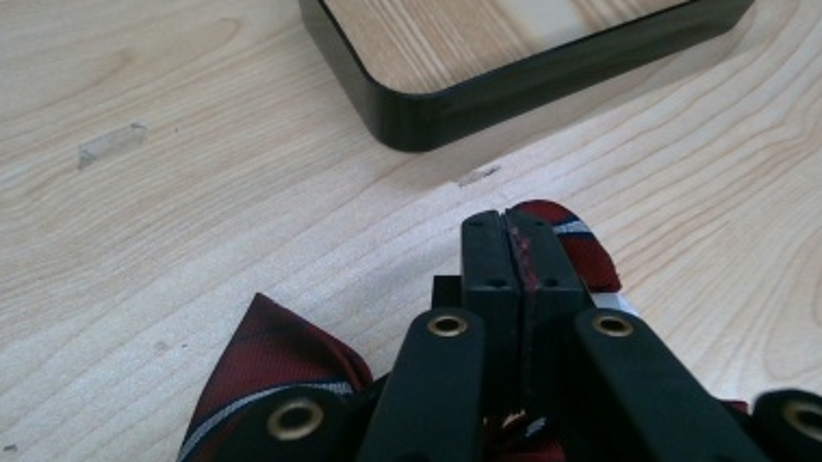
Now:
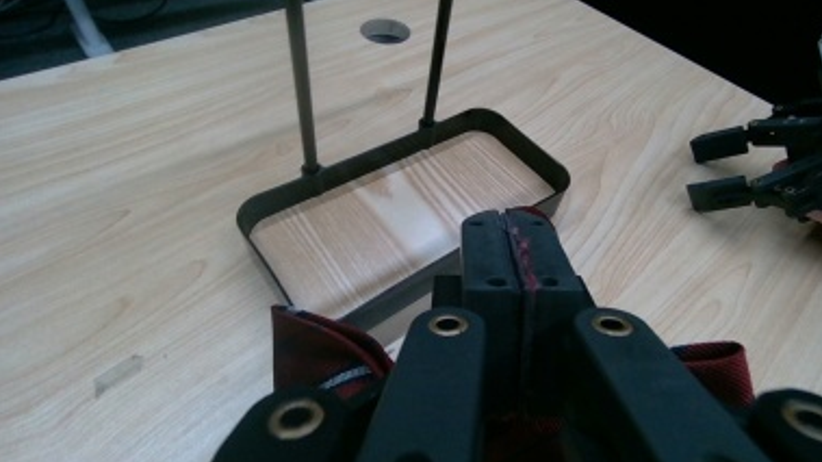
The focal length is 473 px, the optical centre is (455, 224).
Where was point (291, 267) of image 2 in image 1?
[360, 36]
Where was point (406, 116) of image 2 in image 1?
out of view
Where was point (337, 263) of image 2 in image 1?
[426, 39]
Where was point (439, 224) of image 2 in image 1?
[572, 10]
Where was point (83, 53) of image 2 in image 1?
out of view
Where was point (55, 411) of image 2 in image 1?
[22, 177]
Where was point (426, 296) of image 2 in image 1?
[549, 104]
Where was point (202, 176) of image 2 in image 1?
out of view
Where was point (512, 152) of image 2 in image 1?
out of view
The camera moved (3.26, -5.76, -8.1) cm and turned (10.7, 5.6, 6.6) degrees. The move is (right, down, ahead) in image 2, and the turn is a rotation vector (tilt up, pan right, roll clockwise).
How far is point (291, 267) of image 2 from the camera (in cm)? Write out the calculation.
Same point in image 1: (360, 36)
Lens distortion: small
With the camera's turn undone = (360, 36) rotated by (-10.7, -5.6, -6.6) degrees = (301, 143)
Shift in y = 143 - 267 = -124 px
Pixels from centre = 143 - 224 = -81 px
Depth = (focal length × move down - pixels from centre × move ahead) / shift = (473 × (-5.76) - (-81) × (-8.1)) / (-124) = (-2724.48 - 656.1) / (-124) = -3380.58 / (-124) = 27.3 cm
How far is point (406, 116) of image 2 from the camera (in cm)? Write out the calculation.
Same point in image 1: out of view, so can't triangulate
Depth by eye ≈ 38.4 cm
